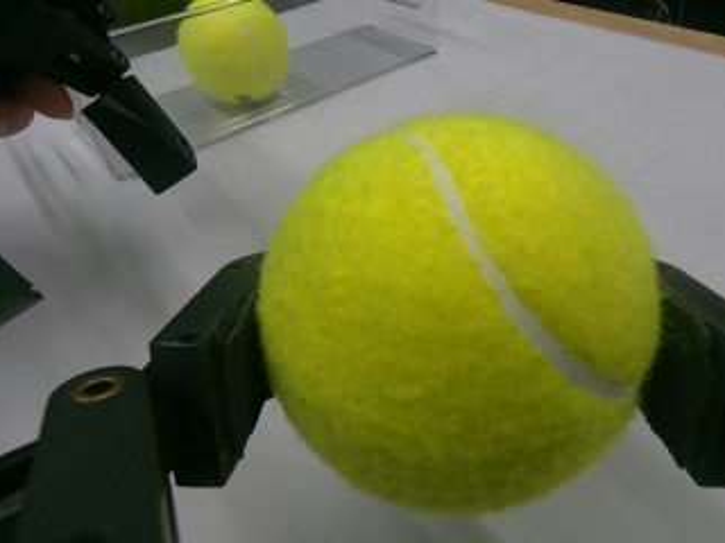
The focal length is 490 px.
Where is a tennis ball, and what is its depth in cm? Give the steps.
Position in the image: (234, 39)
Endpoints: (180, 52), (288, 52)
Size in pixels = 288 - 180 = 108 px
Actual size ~ 6.2 cm
Depth = focal length * actual size / size in pixels = 490 * 6.2 / 108 = 28.1 cm
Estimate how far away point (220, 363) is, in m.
0.070
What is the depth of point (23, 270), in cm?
22.1
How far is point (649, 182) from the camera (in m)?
0.244
